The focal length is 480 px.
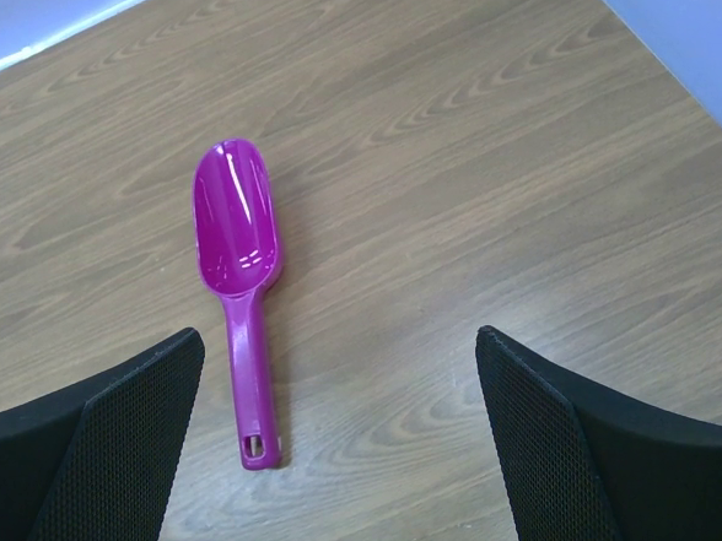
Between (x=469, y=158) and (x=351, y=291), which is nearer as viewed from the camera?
(x=351, y=291)

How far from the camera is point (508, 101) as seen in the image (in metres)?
0.385

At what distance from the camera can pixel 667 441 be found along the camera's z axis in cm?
6.5

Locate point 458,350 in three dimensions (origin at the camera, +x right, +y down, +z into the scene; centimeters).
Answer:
(6.5, 5.3, 32.0)

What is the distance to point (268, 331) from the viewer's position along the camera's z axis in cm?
35.0

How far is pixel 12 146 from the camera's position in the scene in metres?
0.474

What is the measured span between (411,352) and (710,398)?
17.8 cm

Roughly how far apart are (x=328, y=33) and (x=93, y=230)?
0.909 feet

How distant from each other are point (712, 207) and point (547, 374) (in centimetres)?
30.2

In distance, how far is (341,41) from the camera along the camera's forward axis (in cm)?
44.3

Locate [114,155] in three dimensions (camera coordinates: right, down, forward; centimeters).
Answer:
(-22.9, -10.7, 44.4)

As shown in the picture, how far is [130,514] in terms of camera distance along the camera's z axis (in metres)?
0.104

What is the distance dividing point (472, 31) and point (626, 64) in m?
0.128

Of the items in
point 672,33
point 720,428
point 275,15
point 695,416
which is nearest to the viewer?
point 720,428

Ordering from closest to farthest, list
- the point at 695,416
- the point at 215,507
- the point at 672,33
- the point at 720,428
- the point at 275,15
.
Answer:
the point at 720,428, the point at 695,416, the point at 215,507, the point at 672,33, the point at 275,15

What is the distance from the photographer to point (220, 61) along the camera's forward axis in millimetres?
462

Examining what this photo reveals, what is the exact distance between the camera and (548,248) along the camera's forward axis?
335 mm

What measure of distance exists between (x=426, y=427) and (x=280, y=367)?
10.9cm

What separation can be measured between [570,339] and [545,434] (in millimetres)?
232

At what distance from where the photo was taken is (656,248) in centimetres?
32.1

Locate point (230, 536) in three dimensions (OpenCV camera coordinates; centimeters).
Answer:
(-8.4, 17.1, 30.3)

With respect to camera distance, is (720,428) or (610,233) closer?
(720,428)

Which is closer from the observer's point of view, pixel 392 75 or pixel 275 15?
pixel 392 75
